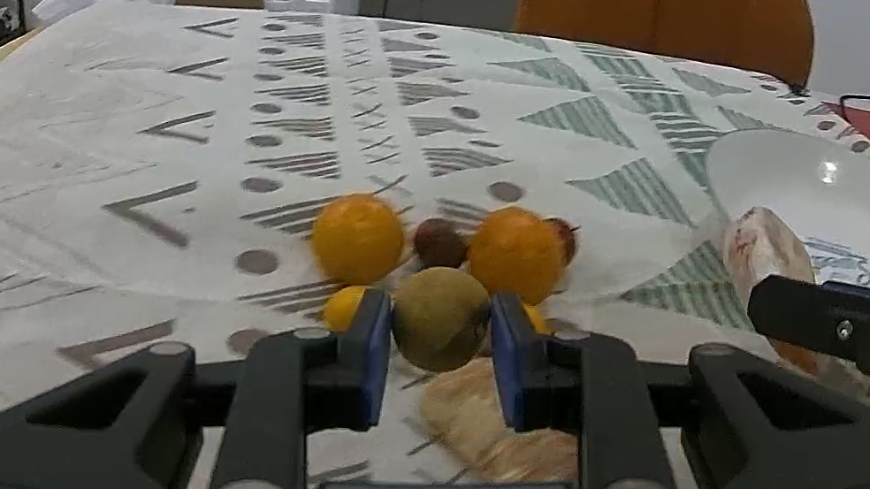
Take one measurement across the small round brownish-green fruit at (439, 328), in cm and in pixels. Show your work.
Actual size ≈ 2.3 cm
Endpoints: (437, 371), (444, 267)
Apparent size = √((444 - 437)² + (371 - 267)²) = 104 px
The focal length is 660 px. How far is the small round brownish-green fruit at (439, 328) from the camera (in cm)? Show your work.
Distance = focal length × actual size / apparent size = 660 × 2.3 / 104 = 14.6 cm
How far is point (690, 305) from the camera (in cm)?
29.5
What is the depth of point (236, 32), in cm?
50.0
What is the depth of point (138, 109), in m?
0.373
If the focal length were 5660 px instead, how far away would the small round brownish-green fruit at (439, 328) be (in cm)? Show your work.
Distance = focal length × actual size / apparent size = 5660 × 2.3 / 104 = 125.2 cm
